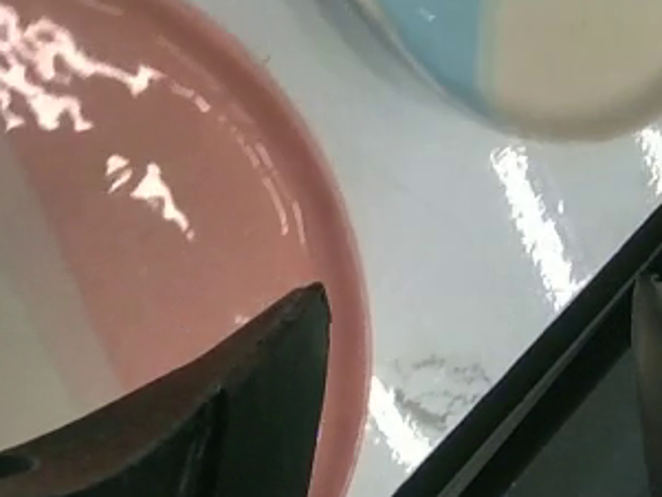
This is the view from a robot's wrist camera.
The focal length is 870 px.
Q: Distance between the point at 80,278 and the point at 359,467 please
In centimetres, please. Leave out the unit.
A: 10.5
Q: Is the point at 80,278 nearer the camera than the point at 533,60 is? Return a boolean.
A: true
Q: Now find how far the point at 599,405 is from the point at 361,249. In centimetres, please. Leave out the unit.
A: 13.1
